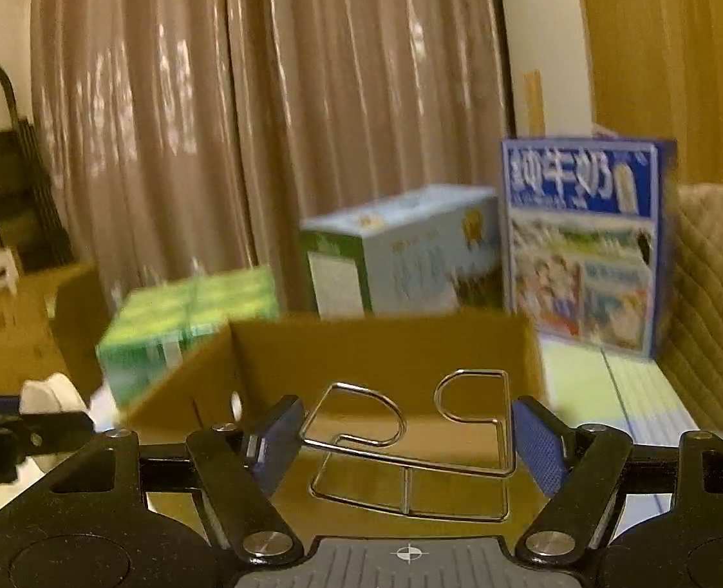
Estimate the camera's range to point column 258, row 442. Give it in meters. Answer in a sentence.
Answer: The camera depth at point column 258, row 442 is 0.10 m.
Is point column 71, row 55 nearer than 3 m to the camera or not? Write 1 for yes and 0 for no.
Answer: 1
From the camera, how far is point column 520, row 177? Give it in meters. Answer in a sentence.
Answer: Seen from the camera, point column 520, row 177 lies at a depth of 0.60 m.
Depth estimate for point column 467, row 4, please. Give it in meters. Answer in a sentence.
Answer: From the viewpoint of this photo, point column 467, row 4 is 1.27 m away.
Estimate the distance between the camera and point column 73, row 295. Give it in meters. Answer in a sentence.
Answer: From the lens, point column 73, row 295 is about 1.14 m away.
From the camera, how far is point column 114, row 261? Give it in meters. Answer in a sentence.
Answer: From the viewpoint of this photo, point column 114, row 261 is 1.76 m away.
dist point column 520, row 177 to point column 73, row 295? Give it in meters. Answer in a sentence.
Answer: The estimated distance from point column 73, row 295 to point column 520, row 177 is 1.14 m.
